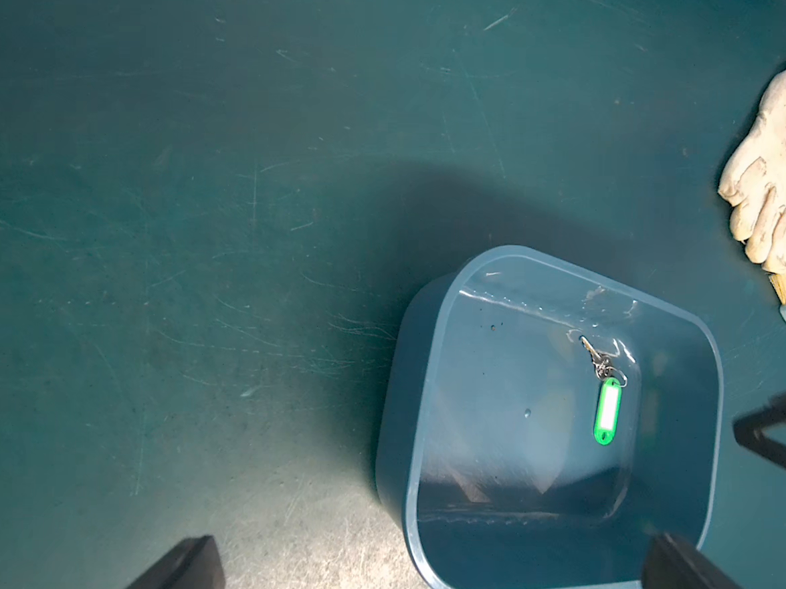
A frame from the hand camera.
- the green tag at column 611, row 391 lateral side: Right
- end effector to the green tag at column 611, row 391 axial: 21.0 cm
